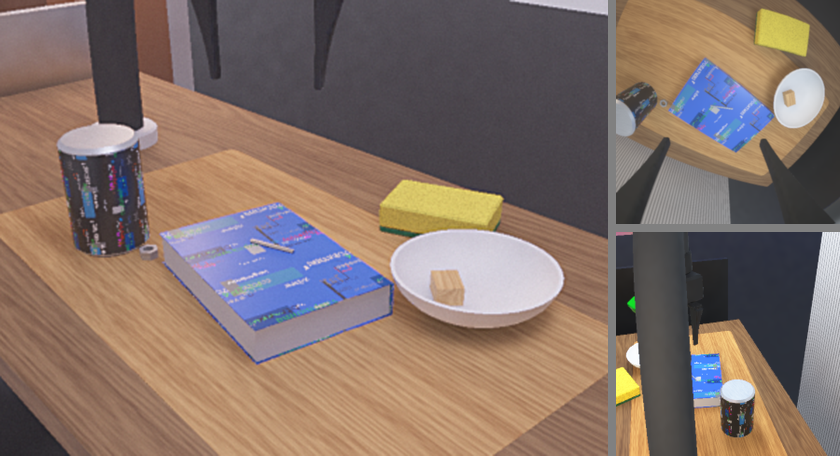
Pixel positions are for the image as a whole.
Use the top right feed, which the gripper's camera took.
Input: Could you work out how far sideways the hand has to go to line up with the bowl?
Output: Right 21.7 centimeters.
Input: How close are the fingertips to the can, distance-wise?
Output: 15.1 centimeters.
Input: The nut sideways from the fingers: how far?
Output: Left 11.7 centimeters.
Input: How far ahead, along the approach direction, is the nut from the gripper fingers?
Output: 16.7 centimeters.
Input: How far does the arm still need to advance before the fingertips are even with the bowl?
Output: 16.7 centimeters.
